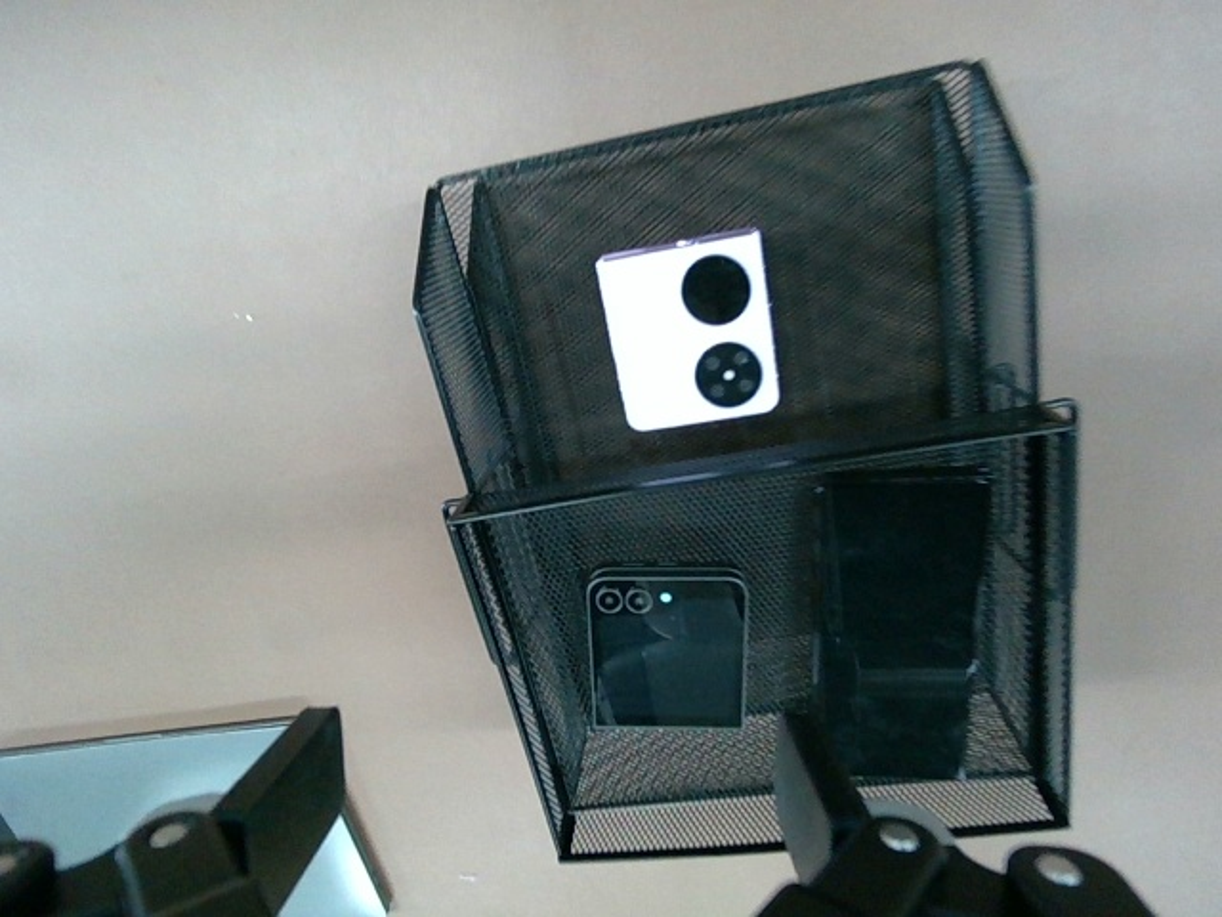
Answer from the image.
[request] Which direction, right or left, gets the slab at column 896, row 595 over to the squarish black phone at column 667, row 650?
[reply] left
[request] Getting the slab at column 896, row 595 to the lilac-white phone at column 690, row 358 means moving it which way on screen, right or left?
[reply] left
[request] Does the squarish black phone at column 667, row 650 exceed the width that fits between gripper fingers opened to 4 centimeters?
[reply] yes
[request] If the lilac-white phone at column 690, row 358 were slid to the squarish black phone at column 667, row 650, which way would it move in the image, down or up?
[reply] down
